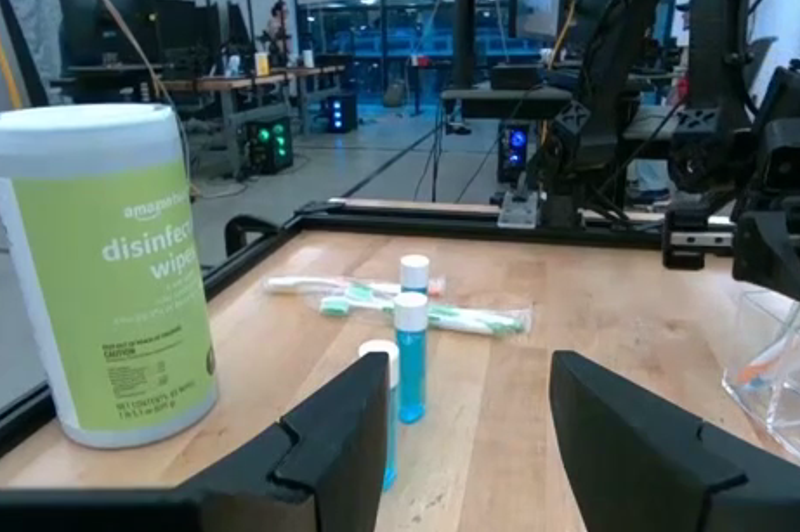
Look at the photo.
Question: Report the distance the green wipes canister at pixel x=85, y=160 lies ahead of the fingertips along the gripper's heading. Answer in millimetres.
Answer: 216

Question: I'm aiming for the green wipes canister at pixel x=85, y=160: left or right from here?
Answer: left

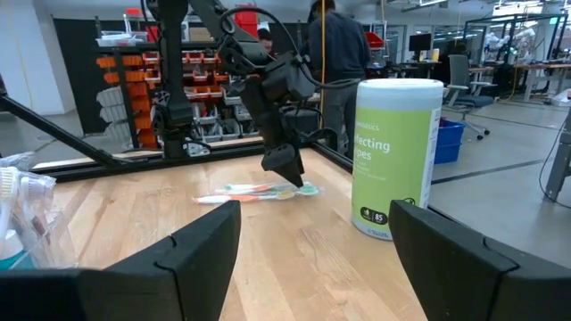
Question: Report the distance the green-and-white wipes canister at pixel x=399, y=102 lies ahead of the fingertips along the gripper's heading. Answer in millimetres.
Answer: 244

Question: I'm aiming for the green-and-white wipes canister at pixel x=399, y=102: left or right from here?
Answer: right

